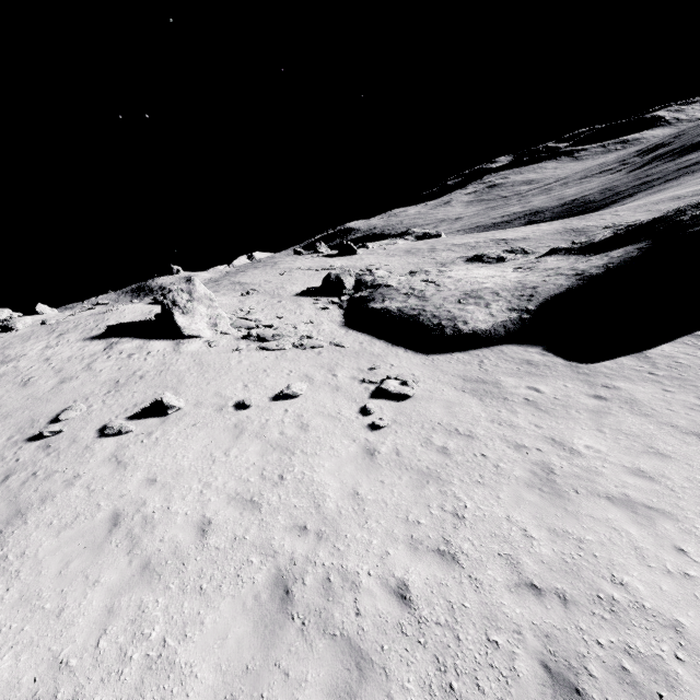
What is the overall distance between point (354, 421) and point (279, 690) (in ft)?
23.1

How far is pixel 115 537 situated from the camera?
7184mm

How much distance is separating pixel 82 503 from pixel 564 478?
11.0 m

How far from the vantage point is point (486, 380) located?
13617 millimetres

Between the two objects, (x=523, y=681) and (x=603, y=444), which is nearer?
(x=523, y=681)

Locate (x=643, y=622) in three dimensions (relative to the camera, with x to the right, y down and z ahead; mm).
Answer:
(4071, 3783, 4852)

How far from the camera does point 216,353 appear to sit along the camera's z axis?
17062 mm

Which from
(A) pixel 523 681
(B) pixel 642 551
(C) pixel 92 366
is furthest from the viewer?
(C) pixel 92 366

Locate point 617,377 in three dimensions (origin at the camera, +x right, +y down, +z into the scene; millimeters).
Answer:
(9521, 993, 12461)

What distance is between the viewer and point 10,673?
506 centimetres

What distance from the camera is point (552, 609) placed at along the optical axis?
5.20m

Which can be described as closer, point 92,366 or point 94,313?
point 92,366

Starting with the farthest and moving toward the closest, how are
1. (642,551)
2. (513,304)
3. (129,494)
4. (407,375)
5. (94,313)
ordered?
(94,313) → (513,304) → (407,375) → (129,494) → (642,551)

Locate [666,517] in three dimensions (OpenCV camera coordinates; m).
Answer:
(5.83, 3.09, 6.44)

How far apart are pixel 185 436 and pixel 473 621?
878 centimetres

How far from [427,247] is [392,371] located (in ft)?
157

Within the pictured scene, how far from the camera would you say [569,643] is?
4.76 meters

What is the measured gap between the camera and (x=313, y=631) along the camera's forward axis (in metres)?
5.29

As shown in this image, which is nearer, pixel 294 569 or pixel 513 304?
pixel 294 569

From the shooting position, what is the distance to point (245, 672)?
4.88 m

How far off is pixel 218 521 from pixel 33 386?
12153 mm

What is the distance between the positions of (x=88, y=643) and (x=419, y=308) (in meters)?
18.7

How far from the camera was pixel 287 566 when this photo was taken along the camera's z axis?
642 centimetres
